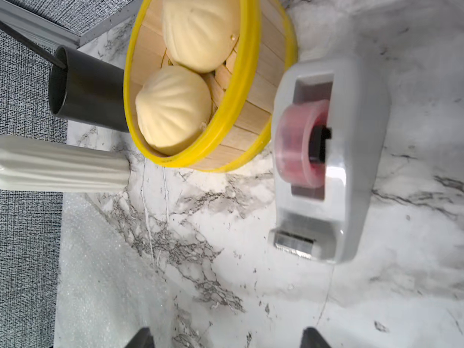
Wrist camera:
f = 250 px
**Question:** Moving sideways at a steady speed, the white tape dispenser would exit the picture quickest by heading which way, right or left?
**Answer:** right

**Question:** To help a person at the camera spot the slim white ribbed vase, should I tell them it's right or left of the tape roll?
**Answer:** left

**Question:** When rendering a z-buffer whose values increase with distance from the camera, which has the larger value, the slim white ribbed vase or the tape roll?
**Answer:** the slim white ribbed vase

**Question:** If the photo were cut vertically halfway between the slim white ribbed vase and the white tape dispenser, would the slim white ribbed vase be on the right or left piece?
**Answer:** left

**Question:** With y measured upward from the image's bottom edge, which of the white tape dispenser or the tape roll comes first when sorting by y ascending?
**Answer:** the tape roll

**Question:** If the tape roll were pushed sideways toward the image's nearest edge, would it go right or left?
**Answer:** right

